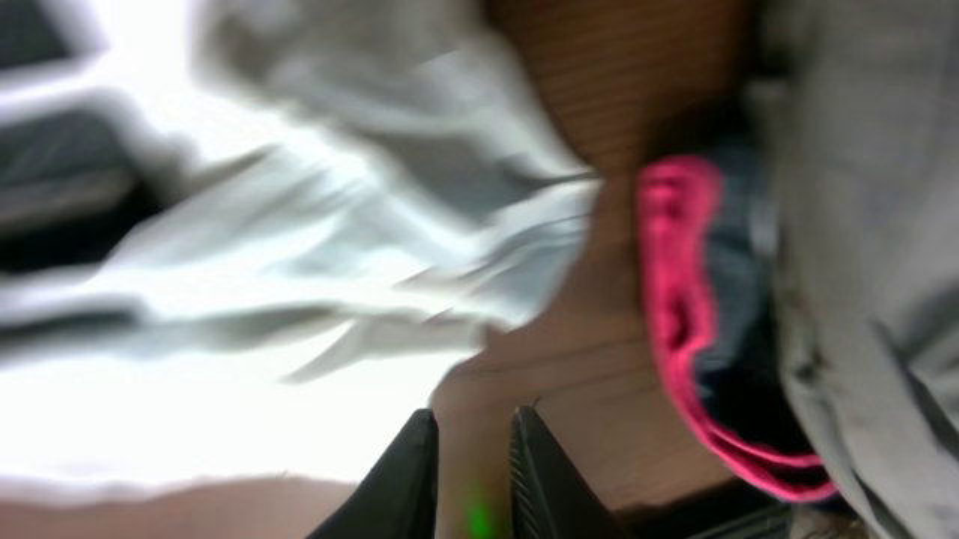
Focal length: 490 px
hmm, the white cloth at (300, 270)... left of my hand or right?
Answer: left
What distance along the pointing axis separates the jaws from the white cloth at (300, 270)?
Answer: 0.079 m
